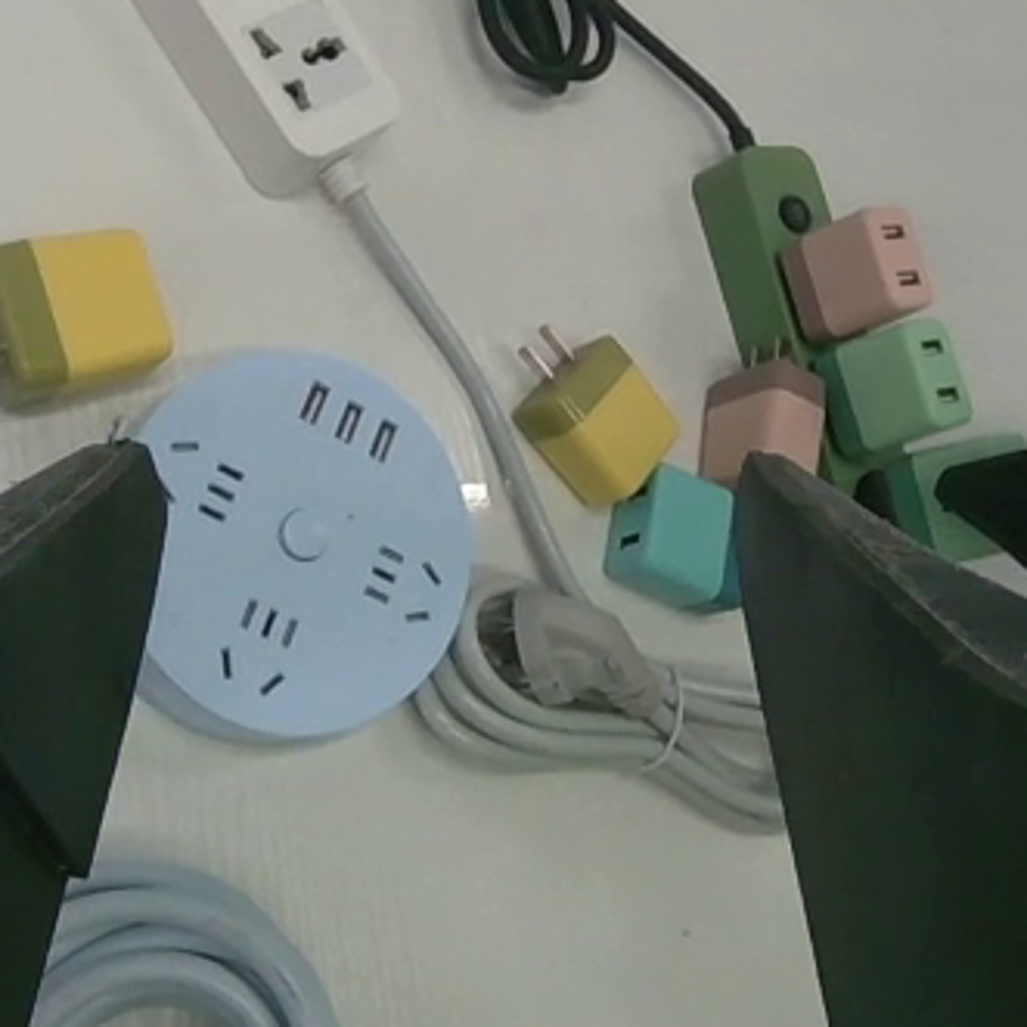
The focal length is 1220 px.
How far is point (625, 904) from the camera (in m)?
0.386
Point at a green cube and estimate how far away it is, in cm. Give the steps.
Position in the image: (892, 383)
Edges: (829, 410), (956, 367)
Apparent size = √((956 - 829)² + (410 - 367)²) = 134 px
True size ≈ 4.7 cm
Distance from the camera = focal length · true size / apparent size = 1220 · 4.7 / 134 = 42.8 cm
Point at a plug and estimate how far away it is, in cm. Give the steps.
Position in the image: (597, 417)
Edges: (541, 450), (638, 368)
Apparent size = √((638 - 541)² + (450 - 368)²) = 127 px
True size ≈ 4.4 cm
Distance from the camera = focal length · true size / apparent size = 1220 · 4.4 / 127 = 42.3 cm
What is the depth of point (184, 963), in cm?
27.5
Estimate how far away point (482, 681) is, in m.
0.352
